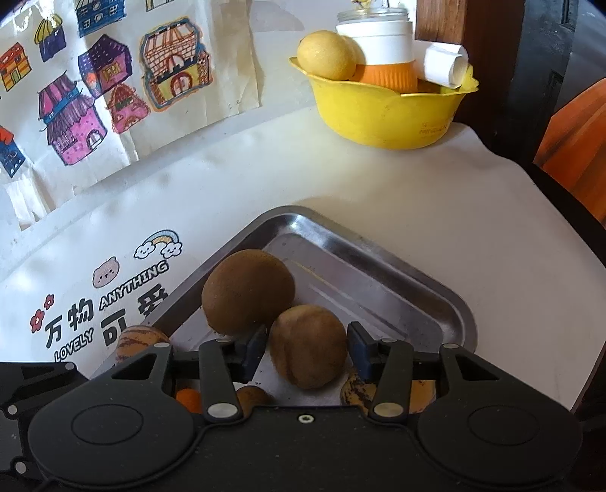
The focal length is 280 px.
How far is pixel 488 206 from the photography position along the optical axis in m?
0.253

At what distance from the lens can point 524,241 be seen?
0.226 metres

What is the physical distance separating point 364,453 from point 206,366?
0.051 meters

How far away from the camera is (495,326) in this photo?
7.35 inches

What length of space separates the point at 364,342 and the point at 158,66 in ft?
1.123

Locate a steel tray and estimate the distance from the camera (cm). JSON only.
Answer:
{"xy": [379, 265], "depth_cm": 21.5}

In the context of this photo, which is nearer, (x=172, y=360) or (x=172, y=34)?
(x=172, y=360)

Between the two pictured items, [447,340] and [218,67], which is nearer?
[447,340]

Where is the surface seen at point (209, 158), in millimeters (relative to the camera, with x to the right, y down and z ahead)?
(-125, -134, 336)

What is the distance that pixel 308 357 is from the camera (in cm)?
12.7

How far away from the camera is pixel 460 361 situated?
3.06 inches

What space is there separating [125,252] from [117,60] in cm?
22.1

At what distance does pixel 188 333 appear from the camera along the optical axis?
0.208m

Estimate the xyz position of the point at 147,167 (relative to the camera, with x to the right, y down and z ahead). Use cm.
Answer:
(-21.1, -12.6, 32.1)

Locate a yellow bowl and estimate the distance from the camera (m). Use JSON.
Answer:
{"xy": [390, 114], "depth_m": 0.242}

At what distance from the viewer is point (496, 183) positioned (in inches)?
10.65

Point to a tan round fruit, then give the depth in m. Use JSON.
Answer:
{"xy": [308, 346], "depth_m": 0.127}

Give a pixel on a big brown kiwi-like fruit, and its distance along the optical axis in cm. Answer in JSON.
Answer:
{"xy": [248, 291], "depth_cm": 17.7}

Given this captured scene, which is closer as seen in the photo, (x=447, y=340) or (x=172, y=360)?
(x=172, y=360)

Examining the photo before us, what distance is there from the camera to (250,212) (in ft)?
0.900

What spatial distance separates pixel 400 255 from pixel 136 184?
13.31 inches
